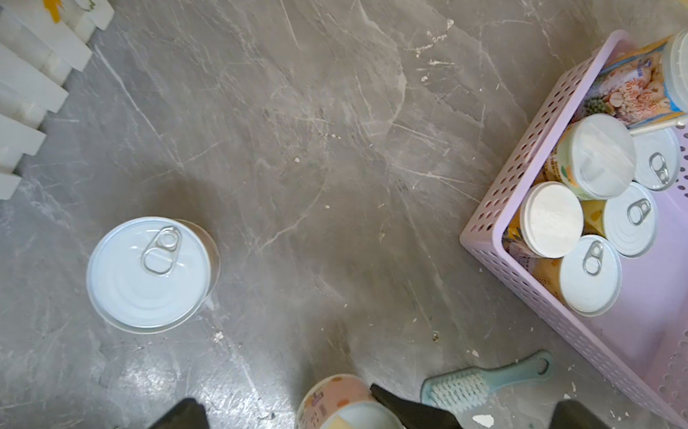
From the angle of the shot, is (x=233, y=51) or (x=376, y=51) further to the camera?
(x=376, y=51)

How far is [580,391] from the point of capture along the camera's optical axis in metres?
0.404

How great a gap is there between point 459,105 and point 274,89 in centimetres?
19.5

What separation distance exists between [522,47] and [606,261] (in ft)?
0.795

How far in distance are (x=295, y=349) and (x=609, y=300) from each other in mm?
311

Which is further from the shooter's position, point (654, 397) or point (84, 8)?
point (654, 397)

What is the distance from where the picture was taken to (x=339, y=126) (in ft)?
1.172

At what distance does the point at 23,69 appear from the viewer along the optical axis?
25.4 cm

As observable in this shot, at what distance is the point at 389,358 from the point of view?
0.358m

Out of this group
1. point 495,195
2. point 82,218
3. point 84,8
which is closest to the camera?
point 84,8

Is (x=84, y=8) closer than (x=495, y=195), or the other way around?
(x=84, y=8)

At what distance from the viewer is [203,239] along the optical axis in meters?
0.295

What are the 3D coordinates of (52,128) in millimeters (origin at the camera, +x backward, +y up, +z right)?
(-308, 64, -229)

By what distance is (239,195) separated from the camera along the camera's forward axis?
33.5 centimetres

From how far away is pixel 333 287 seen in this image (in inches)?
13.74

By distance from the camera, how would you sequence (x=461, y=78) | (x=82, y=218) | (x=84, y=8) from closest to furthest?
(x=84, y=8) → (x=82, y=218) → (x=461, y=78)

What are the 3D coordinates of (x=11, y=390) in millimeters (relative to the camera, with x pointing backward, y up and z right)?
(-295, -124, -248)

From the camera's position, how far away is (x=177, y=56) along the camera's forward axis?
0.329 m

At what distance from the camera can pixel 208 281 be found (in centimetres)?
26.9

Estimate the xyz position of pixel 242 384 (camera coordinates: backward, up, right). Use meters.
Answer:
(-0.329, -0.140, -0.088)

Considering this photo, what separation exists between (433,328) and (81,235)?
0.322 metres

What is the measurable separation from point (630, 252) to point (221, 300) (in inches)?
15.95

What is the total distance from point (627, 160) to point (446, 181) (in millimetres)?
169
